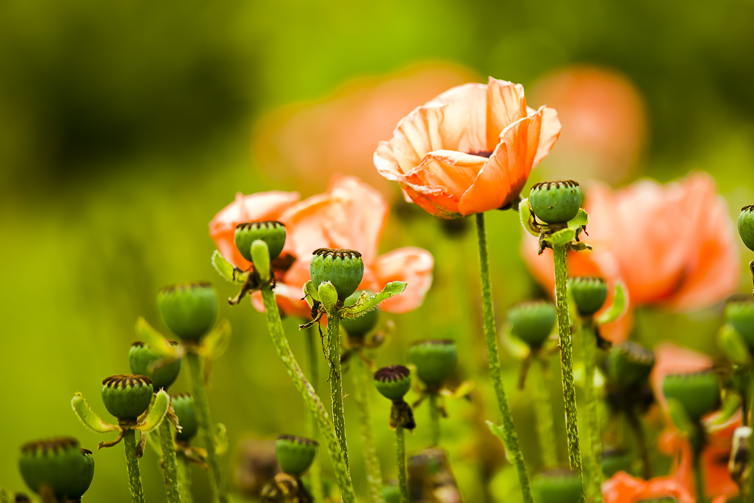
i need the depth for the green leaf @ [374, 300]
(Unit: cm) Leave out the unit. 42.1
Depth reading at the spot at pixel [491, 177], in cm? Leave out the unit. 44.5
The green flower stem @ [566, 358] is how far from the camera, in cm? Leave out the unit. 43.0
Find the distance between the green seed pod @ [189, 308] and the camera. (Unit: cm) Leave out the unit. 45.2
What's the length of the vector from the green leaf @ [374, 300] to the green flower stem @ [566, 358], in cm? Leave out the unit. 8.5
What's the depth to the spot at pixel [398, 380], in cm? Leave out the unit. 45.6
